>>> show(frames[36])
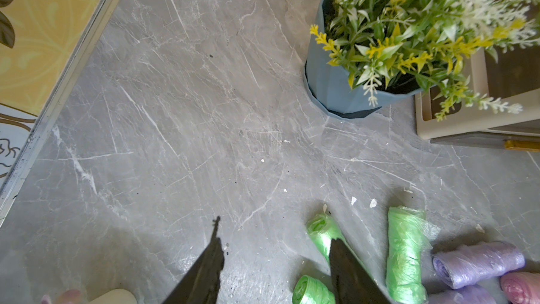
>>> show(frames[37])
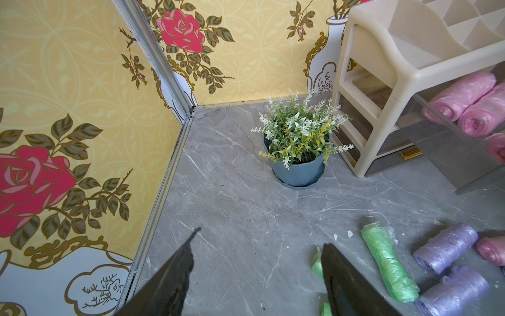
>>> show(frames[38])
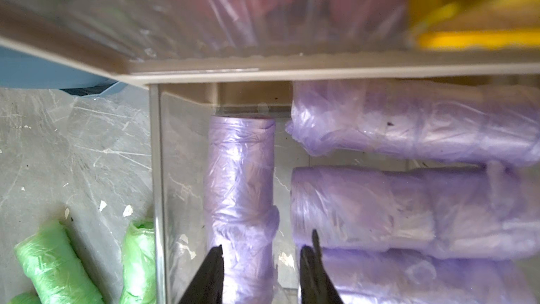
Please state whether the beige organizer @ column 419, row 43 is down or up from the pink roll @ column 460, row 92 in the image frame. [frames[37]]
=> Up
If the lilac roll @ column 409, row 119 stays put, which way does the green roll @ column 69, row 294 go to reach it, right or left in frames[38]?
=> Right
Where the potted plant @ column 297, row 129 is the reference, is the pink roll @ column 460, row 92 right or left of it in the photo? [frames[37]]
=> Right
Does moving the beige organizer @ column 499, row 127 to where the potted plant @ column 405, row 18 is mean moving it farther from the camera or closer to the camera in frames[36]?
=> Closer
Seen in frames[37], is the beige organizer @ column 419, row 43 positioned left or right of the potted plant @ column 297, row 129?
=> Right
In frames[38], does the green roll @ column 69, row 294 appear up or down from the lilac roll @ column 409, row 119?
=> Down
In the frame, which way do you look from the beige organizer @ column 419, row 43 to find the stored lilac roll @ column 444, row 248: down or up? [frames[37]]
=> Down
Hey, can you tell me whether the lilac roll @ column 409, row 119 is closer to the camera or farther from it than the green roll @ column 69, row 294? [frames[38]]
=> Closer
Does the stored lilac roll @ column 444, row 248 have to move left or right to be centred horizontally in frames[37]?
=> Left
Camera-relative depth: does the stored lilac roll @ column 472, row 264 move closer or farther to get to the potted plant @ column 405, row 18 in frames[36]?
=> Closer
